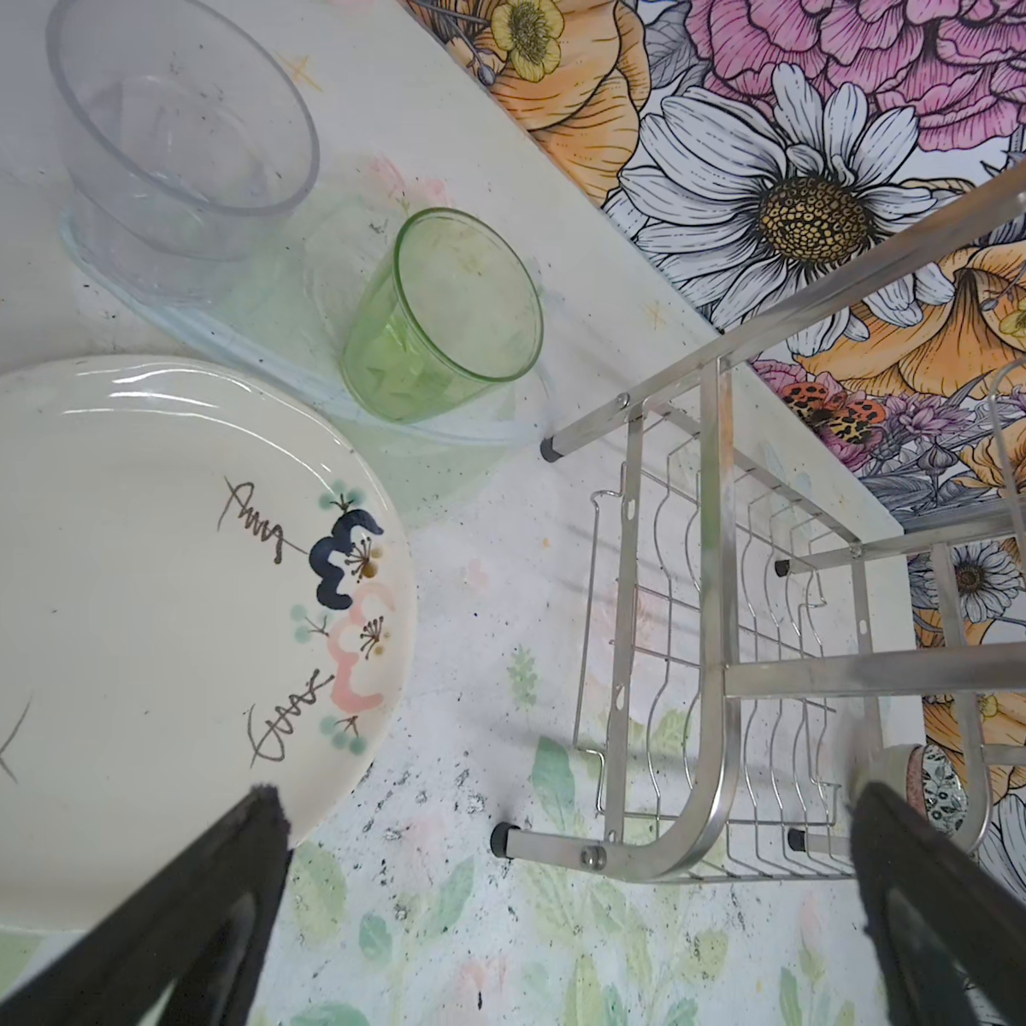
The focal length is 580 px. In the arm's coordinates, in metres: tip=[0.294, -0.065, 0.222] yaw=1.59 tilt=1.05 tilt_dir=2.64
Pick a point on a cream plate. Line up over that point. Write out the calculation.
Cream plate: pixel (94, 625)
Spot straight below the gripper: (230, 777)
Offset right in the picture ≈ -0.058 m
Offset up in the picture ≈ 0.052 m
Picture right, in the arm's axes = (cos(yaw), sin(yaw)) = (cos(1.59), sin(1.59)) = (-0.019, 1.000)
Picture up, in the arm's axes = (-sin(yaw), cos(yaw)) = (-1.000, -0.019)
Move = offset right · picture right + offset up · picture up = -0.058 · (-0.019, 1.000) + 0.052 · (-1.000, -0.019) = (-0.051, -0.059) m
Target = tip + move = (0.294, -0.065) + (-0.051, -0.059) = (0.243, -0.124) m
Distance to move = √((-0.051)² + (-0.059)²) = 0.078 m
Lined up to begin with (within 0.02 m)? 0.078 ≥ 0.02, so no
